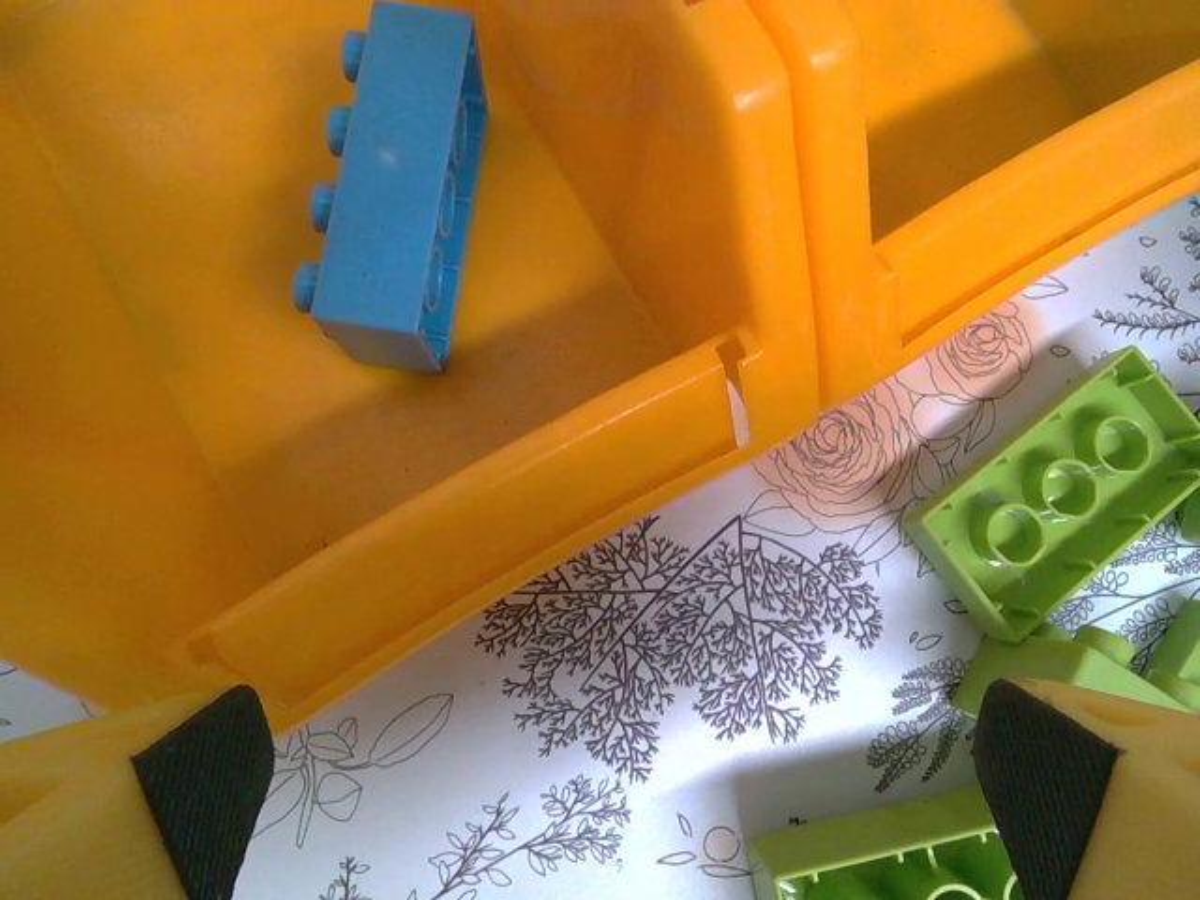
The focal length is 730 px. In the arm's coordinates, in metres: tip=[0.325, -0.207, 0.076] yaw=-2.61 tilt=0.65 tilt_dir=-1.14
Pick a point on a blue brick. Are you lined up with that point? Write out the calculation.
Blue brick: pixel (398, 177)
Spot straight below the gripper: (596, 669)
Gap right in the picture ≈ -0.036 m
Gap up in the picture ≈ 0.090 m
Picture right, in the arm's axes = (cos(yaw), sin(yaw)) = (cos(-2.61), sin(-2.61)) = (-0.862, -0.507)
Picture up, in the arm's axes = (-sin(yaw), cos(yaw)) = (0.507, -0.862)
Move = gap right × picture right + gap up × picture up = -0.036 × (-0.862, -0.507) + 0.090 × (0.507, -0.862) = (0.077, -0.059) m
New position = tip + move = (0.325, -0.207) + (0.077, -0.059) = (0.402, -0.266) m
Distance to move = √(0.077² + (-0.059)²) = 0.097 m
Lined up (within 0.02 m)? 0.097 ≥ 0.02, so no
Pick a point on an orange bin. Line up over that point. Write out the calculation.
Orange bin: pixel (563, 471)
Spot straight below the gripper: (596, 669)
Gap right in the picture ≈ -0.007 m
Gap up in the picture ≈ 0.035 m
Picture right, in the arm's axes = (cos(yaw), sin(yaw)) = (cos(-2.61), sin(-2.61)) = (-0.862, -0.507)
Picture up, in the arm's axes = (-sin(yaw), cos(yaw)) = (0.507, -0.862)
Move = gap right × picture right + gap up × picture up = -0.007 × (-0.862, -0.507) + 0.035 × (0.507, -0.862) = (0.024, -0.027) m
New position = tip + move = (0.325, -0.207) + (0.024, -0.027) = (0.349, -0.234) m
Distance to move = √(0.024² + (-0.027)²) = 0.036 m
Lined up already (within 0.02 m)? 0.036 ≥ 0.02, so no
